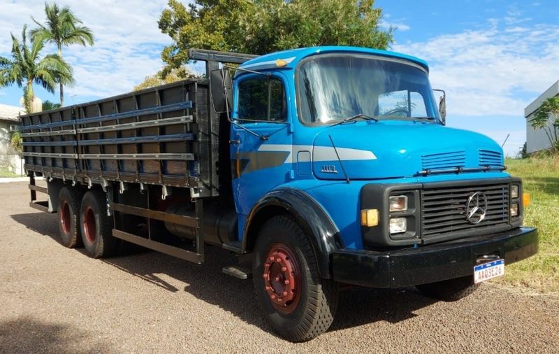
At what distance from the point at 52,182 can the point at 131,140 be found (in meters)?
3.79

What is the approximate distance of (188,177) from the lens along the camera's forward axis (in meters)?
5.41

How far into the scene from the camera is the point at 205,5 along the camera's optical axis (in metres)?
19.2

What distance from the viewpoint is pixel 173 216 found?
19.3ft

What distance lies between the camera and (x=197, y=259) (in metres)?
5.34

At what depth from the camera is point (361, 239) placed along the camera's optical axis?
3844mm

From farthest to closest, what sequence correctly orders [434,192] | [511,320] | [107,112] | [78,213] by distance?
[78,213] → [107,112] → [511,320] → [434,192]

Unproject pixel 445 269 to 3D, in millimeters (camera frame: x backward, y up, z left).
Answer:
(-3779, -695, -1247)

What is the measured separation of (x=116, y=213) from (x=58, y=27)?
99.0 ft

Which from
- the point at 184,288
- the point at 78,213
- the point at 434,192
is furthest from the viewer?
the point at 78,213

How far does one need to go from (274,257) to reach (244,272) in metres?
0.53

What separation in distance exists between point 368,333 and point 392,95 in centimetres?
219

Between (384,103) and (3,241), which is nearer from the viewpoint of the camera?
(384,103)

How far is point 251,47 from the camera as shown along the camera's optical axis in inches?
523

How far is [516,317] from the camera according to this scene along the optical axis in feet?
15.2

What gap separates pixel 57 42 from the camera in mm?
33406

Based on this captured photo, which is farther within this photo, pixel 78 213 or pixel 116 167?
pixel 78 213

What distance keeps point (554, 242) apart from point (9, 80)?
3168 centimetres

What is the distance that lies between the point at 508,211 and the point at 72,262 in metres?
6.06

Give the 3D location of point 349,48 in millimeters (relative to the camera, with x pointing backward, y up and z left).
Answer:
(-4668, 1190, -652)

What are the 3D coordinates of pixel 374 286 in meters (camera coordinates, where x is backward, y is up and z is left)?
(-3.66, -0.80, -0.69)

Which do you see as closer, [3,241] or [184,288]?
[184,288]

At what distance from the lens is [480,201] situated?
4156 millimetres
